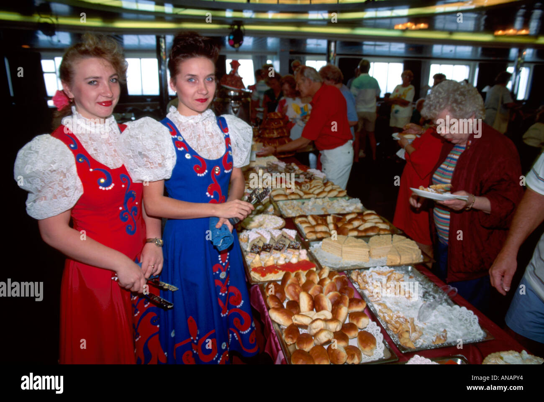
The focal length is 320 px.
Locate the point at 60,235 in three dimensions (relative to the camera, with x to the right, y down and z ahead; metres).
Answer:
(-0.86, 0.14, 1.30)

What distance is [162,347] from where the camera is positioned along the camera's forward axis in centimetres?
164

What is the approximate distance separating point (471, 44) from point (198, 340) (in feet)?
51.0

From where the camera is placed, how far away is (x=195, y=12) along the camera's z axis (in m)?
9.16

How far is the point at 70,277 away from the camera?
4.66ft

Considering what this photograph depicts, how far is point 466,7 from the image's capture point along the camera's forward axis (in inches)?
281

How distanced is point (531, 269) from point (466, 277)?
46cm

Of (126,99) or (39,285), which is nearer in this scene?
(39,285)

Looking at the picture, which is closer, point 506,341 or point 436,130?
point 506,341

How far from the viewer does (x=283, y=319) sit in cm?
150

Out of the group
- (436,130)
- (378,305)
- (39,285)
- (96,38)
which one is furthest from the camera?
(39,285)

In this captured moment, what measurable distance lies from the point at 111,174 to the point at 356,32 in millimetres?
12371

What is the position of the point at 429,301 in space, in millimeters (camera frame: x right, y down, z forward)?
(780, 497, 1589)

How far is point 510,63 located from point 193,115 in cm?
1802

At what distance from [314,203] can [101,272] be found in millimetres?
2044

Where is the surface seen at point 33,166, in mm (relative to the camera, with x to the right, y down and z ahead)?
(-901, -131, 1214)

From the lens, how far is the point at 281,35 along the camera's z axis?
37.3 feet

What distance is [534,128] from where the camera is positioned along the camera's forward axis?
6.04 metres

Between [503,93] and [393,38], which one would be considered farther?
[393,38]

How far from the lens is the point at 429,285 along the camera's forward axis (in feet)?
5.80

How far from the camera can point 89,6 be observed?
25.8 ft

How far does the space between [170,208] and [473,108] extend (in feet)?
6.31

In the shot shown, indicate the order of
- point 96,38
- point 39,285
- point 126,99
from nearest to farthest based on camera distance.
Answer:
point 96,38
point 39,285
point 126,99
